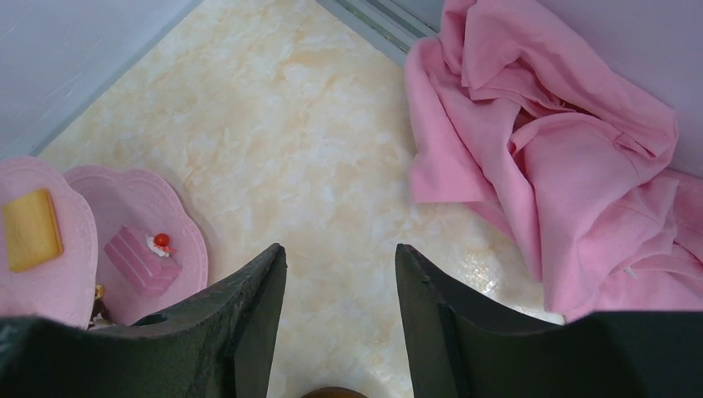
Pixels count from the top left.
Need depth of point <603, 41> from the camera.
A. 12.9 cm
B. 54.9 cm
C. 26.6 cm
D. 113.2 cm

C

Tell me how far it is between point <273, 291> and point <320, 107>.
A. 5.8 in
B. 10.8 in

B

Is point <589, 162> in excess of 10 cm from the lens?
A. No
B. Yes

B

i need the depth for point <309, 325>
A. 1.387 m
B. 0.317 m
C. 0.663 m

B

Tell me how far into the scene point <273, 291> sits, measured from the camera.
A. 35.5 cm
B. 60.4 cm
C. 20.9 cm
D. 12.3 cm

D

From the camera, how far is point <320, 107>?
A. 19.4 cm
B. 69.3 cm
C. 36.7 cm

C

